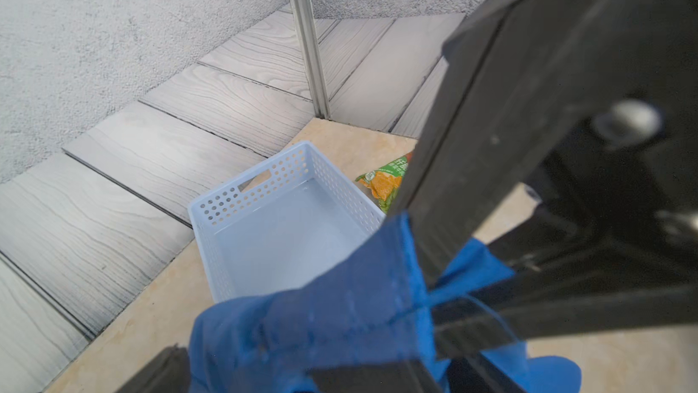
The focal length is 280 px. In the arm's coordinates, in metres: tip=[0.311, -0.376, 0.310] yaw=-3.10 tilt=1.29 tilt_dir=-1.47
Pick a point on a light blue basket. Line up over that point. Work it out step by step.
Light blue basket: at (278, 224)
Spot straight below the gripper: (309, 354)
Gap right in the picture: about -0.111 m
Gap up in the picture: about 0.303 m
Picture right, in the arm's axes = (cos(yaw), sin(yaw)) = (cos(-3.10), sin(-3.10)) = (-0.999, -0.042)
Picture up, in the arm's axes = (-sin(yaw), cos(yaw)) = (0.042, -0.999)
Move = gap right * picture right + gap up * picture up = -0.111 * (-0.999, -0.042) + 0.303 * (0.042, -0.999) = (0.124, -0.298) m
Goal = tip + move = (0.311, -0.376) + (0.124, -0.298) = (0.435, -0.674) m
Length of the move = sqrt(0.124^2 + (-0.298)^2) = 0.323 m
Lined up already (within 0.02 m)? 0.323 >= 0.02, so no
